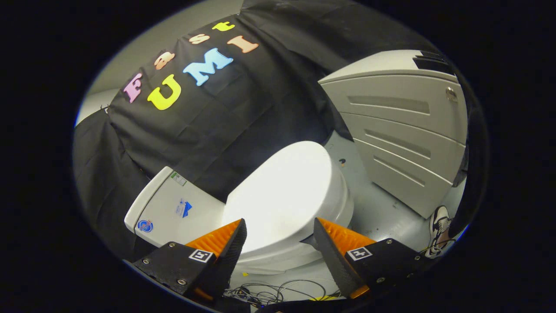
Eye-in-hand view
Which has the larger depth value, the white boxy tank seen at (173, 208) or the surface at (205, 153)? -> The surface at (205, 153).
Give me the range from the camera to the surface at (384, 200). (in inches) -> 17.9 inches.
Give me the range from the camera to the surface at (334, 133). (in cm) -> 104.5 centimetres.
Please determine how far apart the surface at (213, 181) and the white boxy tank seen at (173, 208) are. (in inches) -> 29.5 inches.
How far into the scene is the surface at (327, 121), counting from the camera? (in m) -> 1.040 metres.
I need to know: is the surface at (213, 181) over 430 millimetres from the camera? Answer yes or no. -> Yes.
